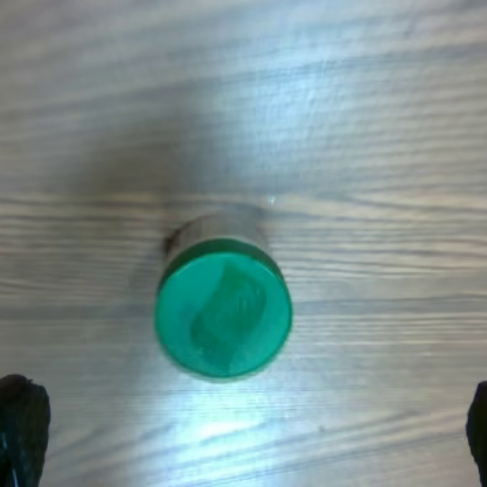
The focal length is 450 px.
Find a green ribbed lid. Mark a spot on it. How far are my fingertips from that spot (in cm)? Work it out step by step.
Where the fingertips would meet: pixel (252, 399), depth ≈ 9.5 cm
Green ribbed lid: pixel (223, 308), depth ≈ 20.9 cm
Forward = object depth - fingertip depth = 20.9 - 9.5 = 11.4 cm
Right of the fingertips ≈ -1.5 cm
Down from the fingertips ≈ -0.3 cm
Total distance = sqrt(forward^2 + right^2 + down^2) = sqrt(11.4^2 + (-1.5)^2 + (-0.3)^2) = 11.5 cm
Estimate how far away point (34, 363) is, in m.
0.29
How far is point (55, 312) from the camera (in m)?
0.29
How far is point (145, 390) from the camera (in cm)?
30.7
